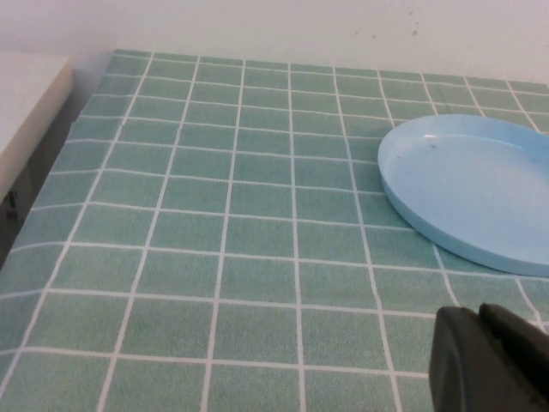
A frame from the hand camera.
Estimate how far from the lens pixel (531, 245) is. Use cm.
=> 40 cm
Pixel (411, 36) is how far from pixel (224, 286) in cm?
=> 40 cm
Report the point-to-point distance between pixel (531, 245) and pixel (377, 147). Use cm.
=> 16 cm
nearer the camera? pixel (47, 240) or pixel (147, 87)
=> Pixel (47, 240)
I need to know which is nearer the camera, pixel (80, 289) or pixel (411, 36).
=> Pixel (80, 289)
